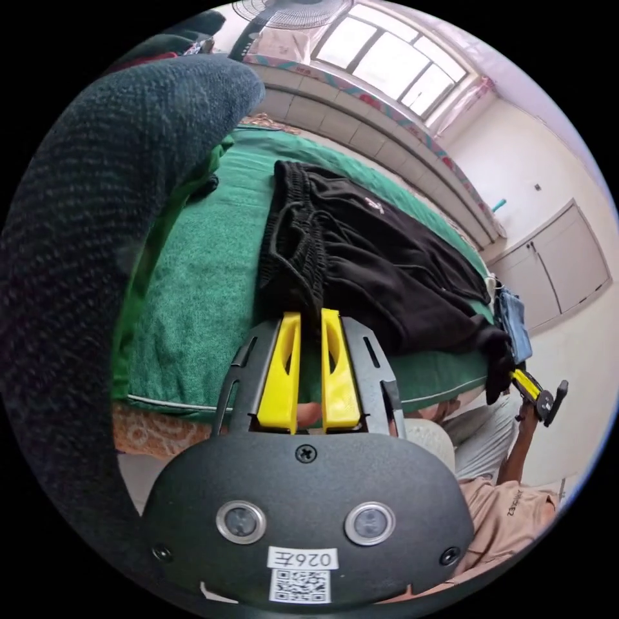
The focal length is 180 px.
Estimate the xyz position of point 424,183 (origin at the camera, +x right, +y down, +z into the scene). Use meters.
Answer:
(1.333, -1.548, 1.548)

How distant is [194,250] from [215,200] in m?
0.146

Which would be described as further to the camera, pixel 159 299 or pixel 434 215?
pixel 434 215

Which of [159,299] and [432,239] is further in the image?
[432,239]

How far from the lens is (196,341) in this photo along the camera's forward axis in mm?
203

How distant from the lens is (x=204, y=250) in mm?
254

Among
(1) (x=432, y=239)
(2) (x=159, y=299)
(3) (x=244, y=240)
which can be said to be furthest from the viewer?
(1) (x=432, y=239)

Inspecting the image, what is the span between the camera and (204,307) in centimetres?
22.2

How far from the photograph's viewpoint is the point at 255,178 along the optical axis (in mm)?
372

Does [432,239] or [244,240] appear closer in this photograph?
[244,240]

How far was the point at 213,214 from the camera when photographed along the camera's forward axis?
11.32 inches

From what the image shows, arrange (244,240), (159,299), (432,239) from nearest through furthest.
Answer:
(159,299)
(244,240)
(432,239)

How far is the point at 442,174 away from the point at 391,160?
0.686m

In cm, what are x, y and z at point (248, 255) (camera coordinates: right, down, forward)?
(-10.4, -10.0, 28.1)

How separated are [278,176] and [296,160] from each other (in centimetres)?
23.5

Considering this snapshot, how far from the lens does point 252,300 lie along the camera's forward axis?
9.99 inches

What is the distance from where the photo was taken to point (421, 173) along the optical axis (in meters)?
1.431

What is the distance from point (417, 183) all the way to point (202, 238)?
2380mm

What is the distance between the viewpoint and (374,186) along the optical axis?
0.653 metres

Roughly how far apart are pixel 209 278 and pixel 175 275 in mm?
55

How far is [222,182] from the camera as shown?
1.077 feet

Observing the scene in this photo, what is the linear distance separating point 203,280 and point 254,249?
0.103 meters

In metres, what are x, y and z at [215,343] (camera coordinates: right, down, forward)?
(-0.122, 0.036, 0.211)
